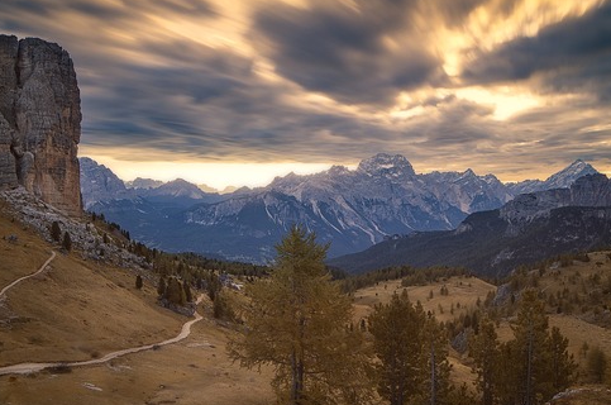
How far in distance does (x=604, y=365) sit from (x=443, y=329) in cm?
4006

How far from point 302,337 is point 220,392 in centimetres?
3594

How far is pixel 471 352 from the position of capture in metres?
52.1

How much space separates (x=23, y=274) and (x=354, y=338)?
73984 millimetres

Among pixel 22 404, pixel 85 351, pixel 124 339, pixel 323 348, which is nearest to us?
pixel 323 348

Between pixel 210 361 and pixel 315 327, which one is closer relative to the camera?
pixel 315 327

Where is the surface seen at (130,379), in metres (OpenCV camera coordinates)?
(-23.28, 23.57, 55.30)

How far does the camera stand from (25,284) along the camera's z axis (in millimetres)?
72716

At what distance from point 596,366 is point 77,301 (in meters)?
88.2

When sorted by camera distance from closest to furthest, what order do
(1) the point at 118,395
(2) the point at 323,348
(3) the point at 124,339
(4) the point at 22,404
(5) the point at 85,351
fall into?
1. (2) the point at 323,348
2. (4) the point at 22,404
3. (1) the point at 118,395
4. (5) the point at 85,351
5. (3) the point at 124,339

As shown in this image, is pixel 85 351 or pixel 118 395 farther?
pixel 85 351

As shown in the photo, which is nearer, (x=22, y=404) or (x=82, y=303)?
(x=22, y=404)

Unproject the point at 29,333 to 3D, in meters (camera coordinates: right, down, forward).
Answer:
(-39.36, 18.75, 58.86)

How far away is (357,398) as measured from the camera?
2879 cm

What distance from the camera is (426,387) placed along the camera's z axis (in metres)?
41.7

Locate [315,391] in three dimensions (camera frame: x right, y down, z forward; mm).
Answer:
(632, 12353, 27362)

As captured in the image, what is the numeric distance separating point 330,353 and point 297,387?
3.41m

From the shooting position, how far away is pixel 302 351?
1066 inches

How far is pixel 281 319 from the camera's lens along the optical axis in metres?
26.8

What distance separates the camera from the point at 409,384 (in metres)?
41.5

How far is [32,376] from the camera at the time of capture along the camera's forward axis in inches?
1827

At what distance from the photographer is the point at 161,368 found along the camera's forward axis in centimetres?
6363

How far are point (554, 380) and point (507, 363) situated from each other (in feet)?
25.8
